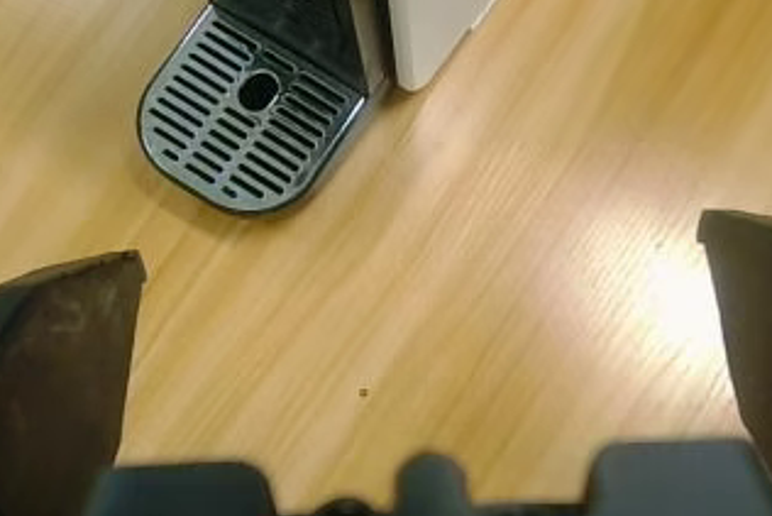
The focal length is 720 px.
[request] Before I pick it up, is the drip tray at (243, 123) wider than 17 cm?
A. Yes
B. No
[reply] B
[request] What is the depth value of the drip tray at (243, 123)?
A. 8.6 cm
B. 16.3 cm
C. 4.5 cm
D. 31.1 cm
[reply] D
